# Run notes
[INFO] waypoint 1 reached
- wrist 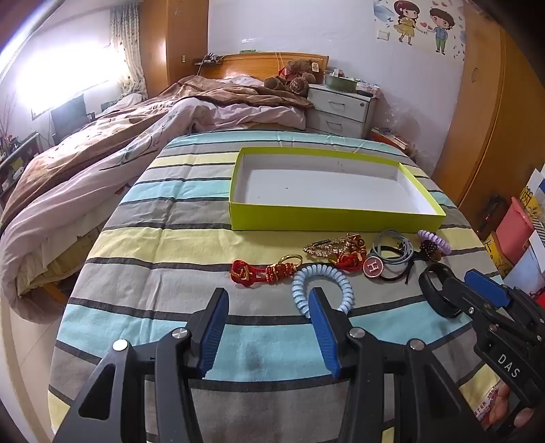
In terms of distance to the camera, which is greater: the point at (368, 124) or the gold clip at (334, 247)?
point at (368, 124)
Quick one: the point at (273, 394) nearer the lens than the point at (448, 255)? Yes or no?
Yes.
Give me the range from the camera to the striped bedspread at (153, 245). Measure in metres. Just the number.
0.193
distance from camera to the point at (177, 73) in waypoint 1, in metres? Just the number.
1.556
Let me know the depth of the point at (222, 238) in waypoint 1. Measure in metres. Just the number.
0.207
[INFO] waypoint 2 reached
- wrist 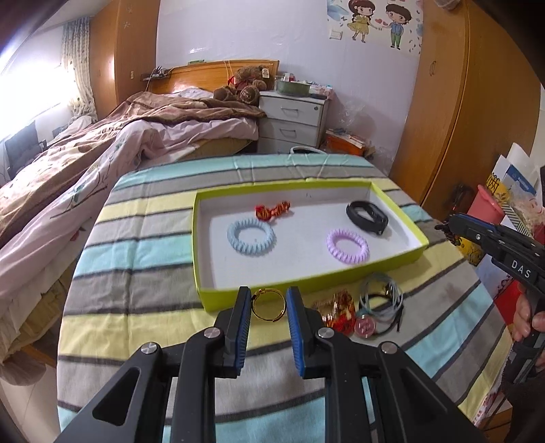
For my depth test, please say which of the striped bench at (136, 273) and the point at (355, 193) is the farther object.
point at (355, 193)
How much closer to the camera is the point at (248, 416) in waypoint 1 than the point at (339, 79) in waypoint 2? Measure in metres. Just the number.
1.076
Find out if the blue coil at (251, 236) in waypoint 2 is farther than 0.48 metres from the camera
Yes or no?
No.
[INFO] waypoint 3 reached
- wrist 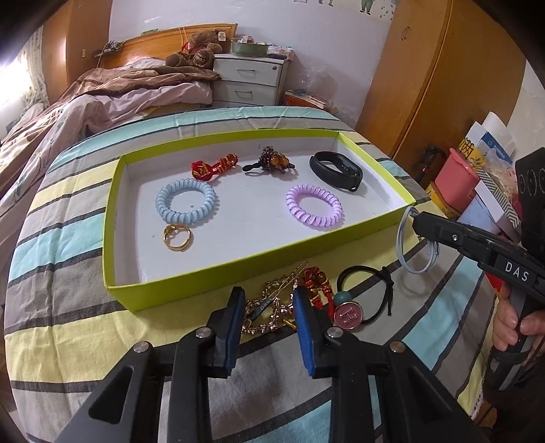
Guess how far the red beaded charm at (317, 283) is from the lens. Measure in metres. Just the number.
0.143
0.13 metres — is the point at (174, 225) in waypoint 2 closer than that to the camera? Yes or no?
No.
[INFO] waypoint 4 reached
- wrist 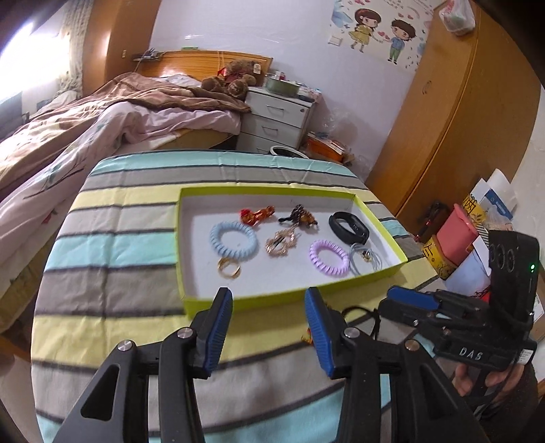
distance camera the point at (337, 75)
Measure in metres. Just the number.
1.160
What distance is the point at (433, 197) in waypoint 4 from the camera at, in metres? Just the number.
0.783
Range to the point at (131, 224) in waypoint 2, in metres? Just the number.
0.244
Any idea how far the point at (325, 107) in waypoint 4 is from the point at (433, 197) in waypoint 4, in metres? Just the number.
1.032
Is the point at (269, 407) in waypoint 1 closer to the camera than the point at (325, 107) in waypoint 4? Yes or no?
Yes.
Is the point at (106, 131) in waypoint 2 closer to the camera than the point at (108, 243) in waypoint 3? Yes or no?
No.
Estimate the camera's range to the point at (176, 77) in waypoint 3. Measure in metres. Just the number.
0.733
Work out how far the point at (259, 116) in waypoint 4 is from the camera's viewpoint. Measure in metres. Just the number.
1.115
